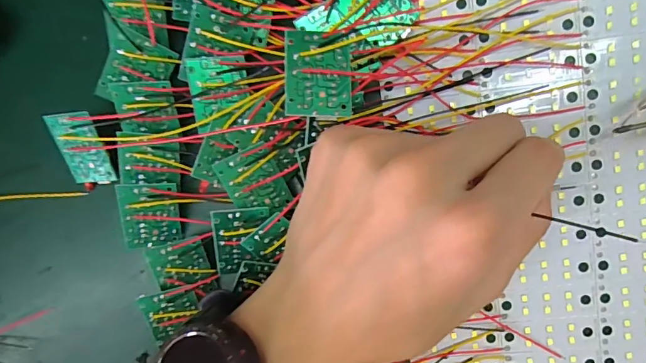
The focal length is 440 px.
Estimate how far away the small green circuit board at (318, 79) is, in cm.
17.5
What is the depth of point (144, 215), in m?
0.214
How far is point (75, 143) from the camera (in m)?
0.213
